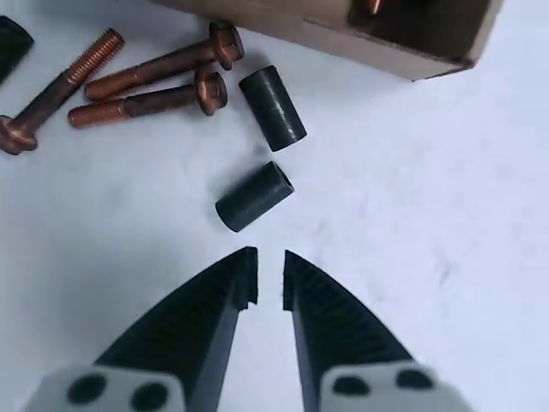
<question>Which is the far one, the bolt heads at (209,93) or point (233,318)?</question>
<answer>bolt heads at (209,93)</answer>
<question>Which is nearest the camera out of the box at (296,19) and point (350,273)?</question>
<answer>box at (296,19)</answer>
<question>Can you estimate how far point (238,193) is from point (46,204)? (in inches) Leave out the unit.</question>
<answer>4.0</answer>
